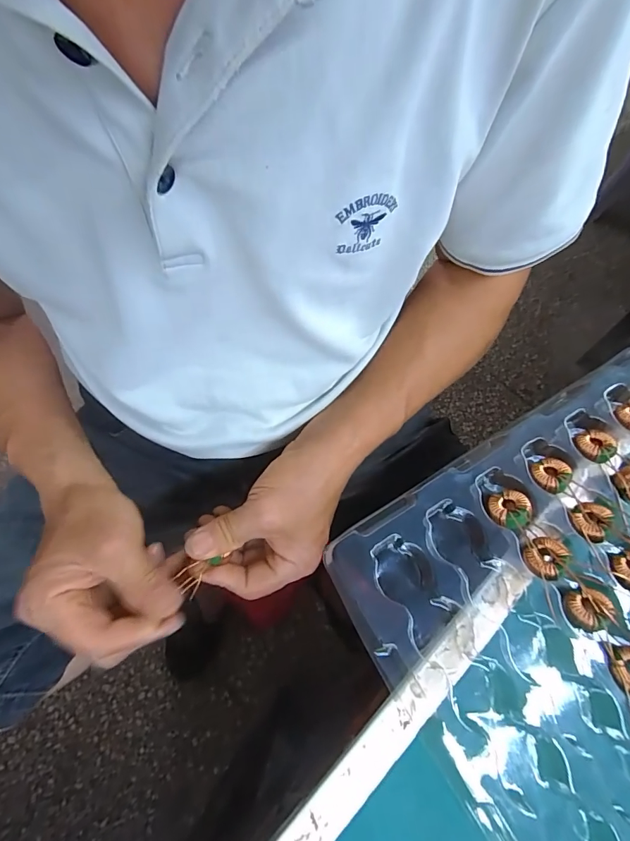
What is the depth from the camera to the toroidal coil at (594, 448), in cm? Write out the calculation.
Edge pixels: (573, 445), (616, 445)
Real size across the view: about 2.7 cm
Size in the image = 616 - 573 = 43 px
Focal length: about 410 px
Depth = focal length * real size / size in the image = 410 * 2.7 / 43 = 25.7 cm
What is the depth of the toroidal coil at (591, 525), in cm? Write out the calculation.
Edge pixels: (568, 517), (614, 517)
Real size across the view: about 2.6 cm
Size in the image = 614 - 568 = 46 px
Depth = focal length * real size / size in the image = 410 * 2.6 / 46 = 23.2 cm
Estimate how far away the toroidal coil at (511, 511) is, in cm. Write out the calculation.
Edge pixels: (485, 508), (532, 508)
Real size across the view: about 2.7 cm
Size in the image = 532 - 485 = 47 px
Depth = focal length * real size / size in the image = 410 * 2.7 / 47 = 23.6 cm
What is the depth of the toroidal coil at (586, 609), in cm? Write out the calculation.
Edge pixels: (563, 609), (616, 609)
Real size across the view: about 2.8 cm
Size in the image = 616 - 563 = 53 px
Depth = focal length * real size / size in the image = 410 * 2.8 / 53 = 21.7 cm
